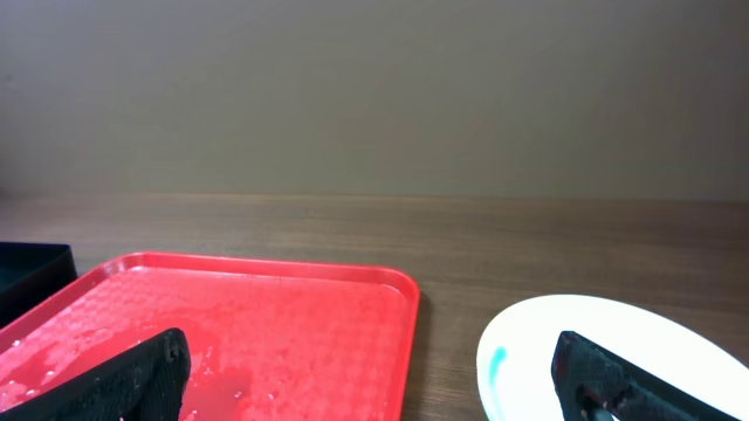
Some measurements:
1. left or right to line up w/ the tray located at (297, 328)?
Left
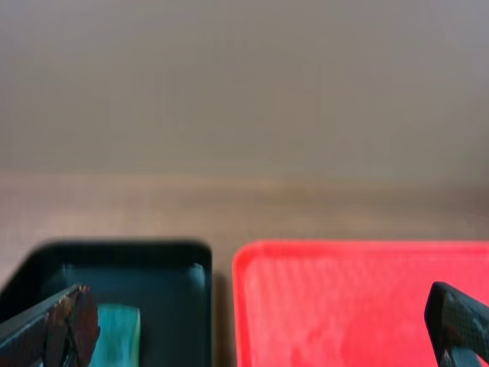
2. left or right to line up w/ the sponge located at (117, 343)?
Left
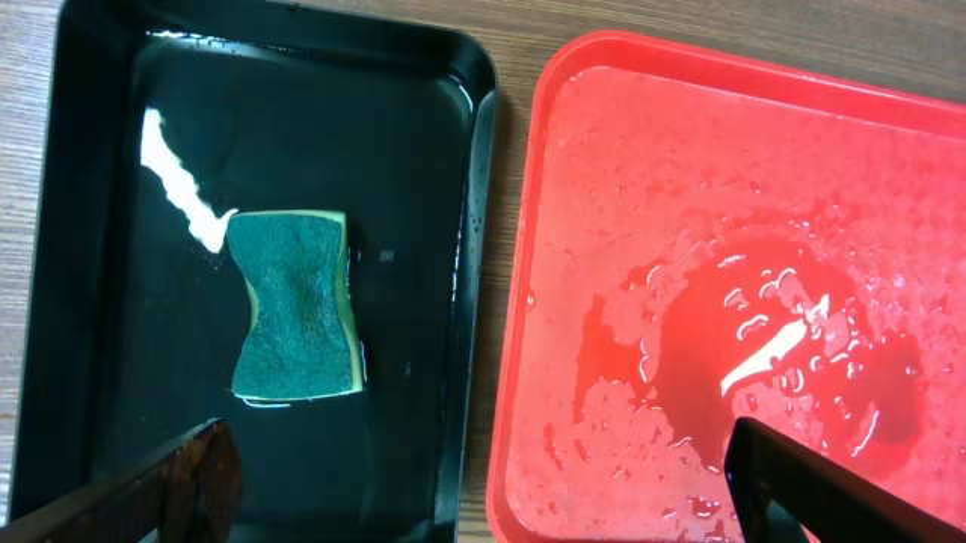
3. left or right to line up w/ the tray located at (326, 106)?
Left
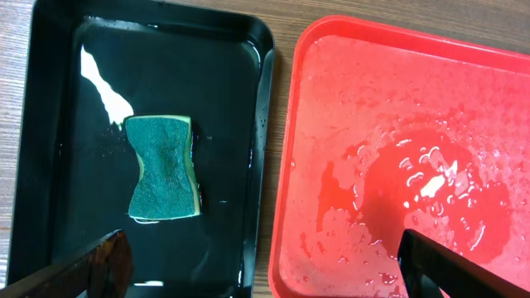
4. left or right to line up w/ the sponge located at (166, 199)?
Left
